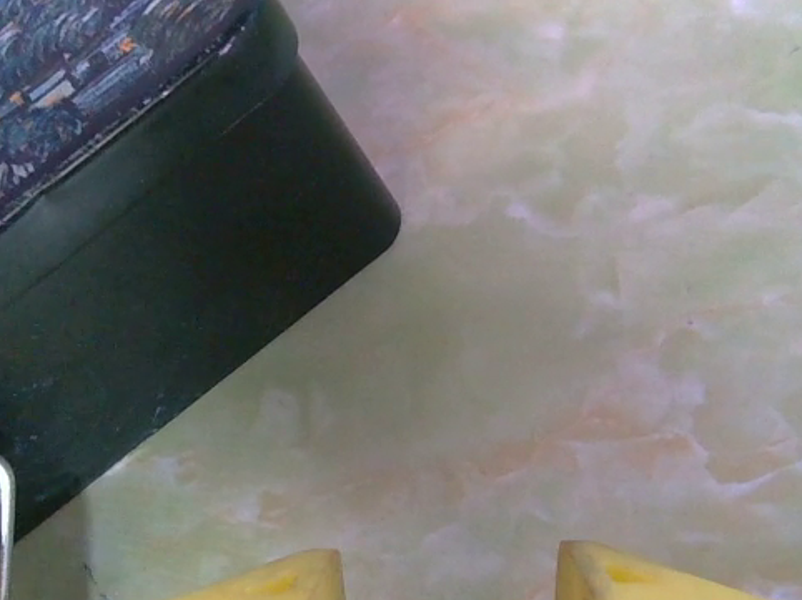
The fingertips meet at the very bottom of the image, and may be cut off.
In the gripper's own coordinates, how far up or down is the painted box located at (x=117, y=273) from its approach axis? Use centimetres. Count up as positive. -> 2.5
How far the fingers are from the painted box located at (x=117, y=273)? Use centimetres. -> 9.4
